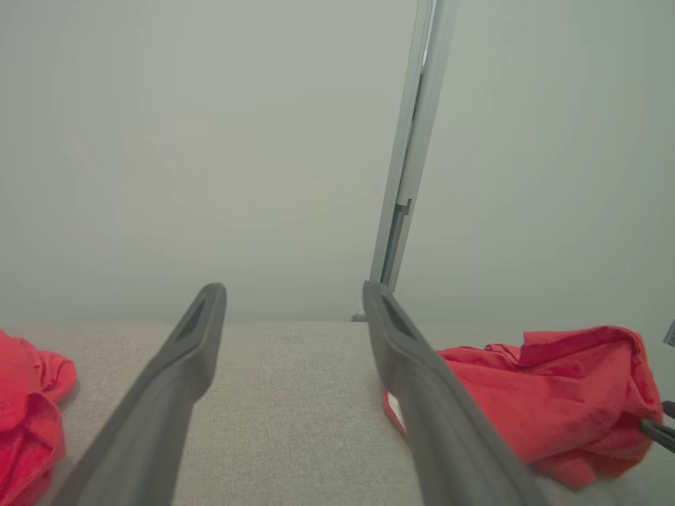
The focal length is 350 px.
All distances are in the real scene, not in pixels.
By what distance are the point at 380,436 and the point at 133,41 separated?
2.028ft

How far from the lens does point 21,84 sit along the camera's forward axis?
1.472 feet

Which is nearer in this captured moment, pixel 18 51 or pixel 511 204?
pixel 18 51

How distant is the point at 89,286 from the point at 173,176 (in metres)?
0.257

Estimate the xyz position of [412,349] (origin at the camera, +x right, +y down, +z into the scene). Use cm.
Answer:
(1.7, 2.2, 8.0)

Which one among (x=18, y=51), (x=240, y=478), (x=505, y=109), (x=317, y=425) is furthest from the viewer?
(x=505, y=109)

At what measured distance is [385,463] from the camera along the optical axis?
0.855 feet

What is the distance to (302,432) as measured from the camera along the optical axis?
10.78 inches

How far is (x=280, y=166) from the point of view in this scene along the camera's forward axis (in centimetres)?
62.3

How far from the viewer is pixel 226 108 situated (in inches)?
22.17

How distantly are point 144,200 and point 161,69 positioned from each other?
0.713 feet

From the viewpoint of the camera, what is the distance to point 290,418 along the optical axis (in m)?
0.284

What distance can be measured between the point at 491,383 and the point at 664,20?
36.28 inches

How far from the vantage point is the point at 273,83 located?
574 millimetres

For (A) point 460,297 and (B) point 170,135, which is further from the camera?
(A) point 460,297

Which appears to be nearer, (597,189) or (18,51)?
(18,51)

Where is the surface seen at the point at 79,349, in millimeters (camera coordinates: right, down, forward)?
(-264, 101, 329)

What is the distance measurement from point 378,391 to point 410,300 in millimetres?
481

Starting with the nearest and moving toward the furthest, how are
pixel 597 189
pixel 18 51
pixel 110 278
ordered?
pixel 18 51 → pixel 110 278 → pixel 597 189

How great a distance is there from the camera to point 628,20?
2.337 ft

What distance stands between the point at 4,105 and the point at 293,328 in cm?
54.7

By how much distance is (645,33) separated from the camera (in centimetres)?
72.9

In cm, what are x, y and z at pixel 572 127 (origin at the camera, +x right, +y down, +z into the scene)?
(49.0, -26.3, 75.9)
